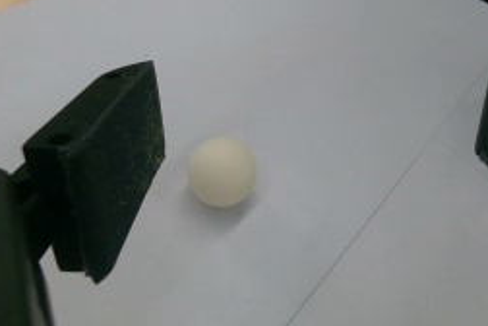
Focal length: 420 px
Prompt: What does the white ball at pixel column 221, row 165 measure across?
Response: 3.7 centimetres

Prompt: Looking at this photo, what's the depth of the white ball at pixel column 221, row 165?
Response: 23.4 centimetres

